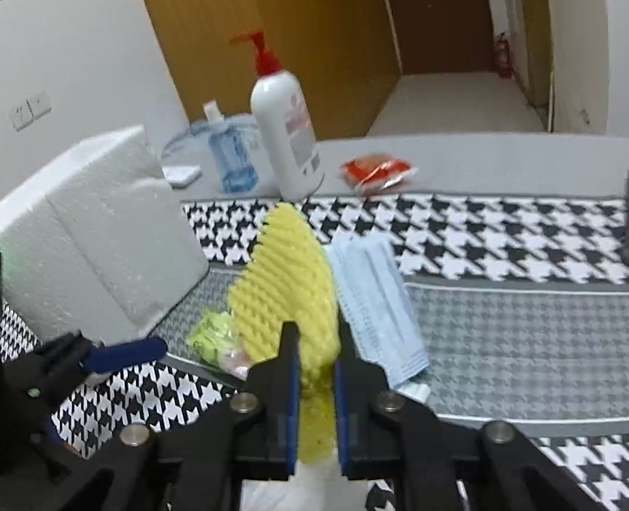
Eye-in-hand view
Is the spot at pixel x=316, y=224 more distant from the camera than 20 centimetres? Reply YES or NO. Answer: YES
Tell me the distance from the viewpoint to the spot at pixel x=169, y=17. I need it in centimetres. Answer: Close to 129.4 centimetres.
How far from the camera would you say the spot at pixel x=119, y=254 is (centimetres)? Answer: About 26.7 centimetres.
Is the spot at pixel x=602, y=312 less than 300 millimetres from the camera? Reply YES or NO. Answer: YES
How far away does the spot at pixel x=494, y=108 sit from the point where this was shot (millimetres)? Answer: Its depth is about 2317 millimetres.
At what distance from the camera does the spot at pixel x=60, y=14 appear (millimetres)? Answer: Roughly 904 millimetres.
